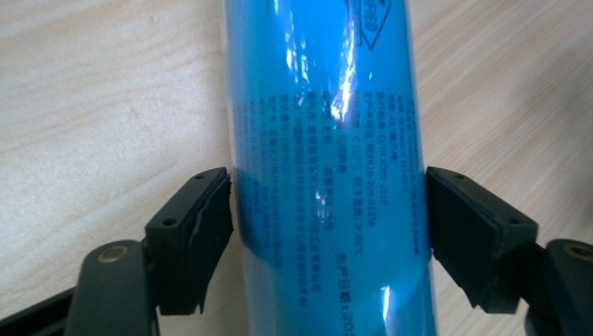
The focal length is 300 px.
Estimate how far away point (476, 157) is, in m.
0.17
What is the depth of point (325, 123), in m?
0.07
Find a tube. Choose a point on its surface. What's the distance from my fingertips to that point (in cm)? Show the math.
Where the fingertips would meet: at (322, 188), depth ≈ 11.4 cm
Tube: at (329, 140), depth ≈ 6.5 cm
Ahead = object depth − fingertip depth = 6.5 − 11.4 = -4.9 cm
Right of the fingertips ≈ -0.3 cm
Down from the fingertips ≈ -1.3 cm
Straight-line distance = √(ahead² + right² + down²) = √((-4.9)² + (-0.3)² + (-1.3)²) = 5.1 cm
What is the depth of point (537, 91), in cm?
18.7
